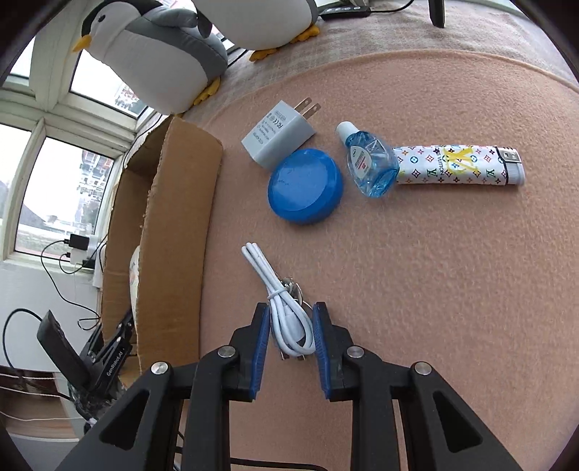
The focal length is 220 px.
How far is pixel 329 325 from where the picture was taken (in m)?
0.094

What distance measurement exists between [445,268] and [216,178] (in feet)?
0.634

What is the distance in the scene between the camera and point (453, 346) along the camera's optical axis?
3.27 inches

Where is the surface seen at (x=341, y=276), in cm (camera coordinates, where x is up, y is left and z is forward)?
(-1.4, -2.9, 12.3)

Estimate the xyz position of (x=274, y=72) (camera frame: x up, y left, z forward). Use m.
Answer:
(0.200, 0.018, 0.191)

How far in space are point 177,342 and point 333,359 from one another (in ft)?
0.450

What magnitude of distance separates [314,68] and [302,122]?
0.294ft

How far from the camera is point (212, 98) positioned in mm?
255

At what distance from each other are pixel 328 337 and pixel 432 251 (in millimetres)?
68

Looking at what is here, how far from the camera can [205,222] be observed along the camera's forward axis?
0.183 metres

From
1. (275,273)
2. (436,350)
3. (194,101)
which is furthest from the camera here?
(194,101)

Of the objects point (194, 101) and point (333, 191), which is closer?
point (333, 191)

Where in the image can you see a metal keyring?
(295, 288)

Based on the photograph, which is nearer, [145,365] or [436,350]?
[436,350]

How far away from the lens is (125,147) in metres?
0.506

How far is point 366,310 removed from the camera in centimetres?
11.2

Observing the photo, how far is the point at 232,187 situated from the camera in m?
0.184

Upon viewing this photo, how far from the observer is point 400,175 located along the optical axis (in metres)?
0.103
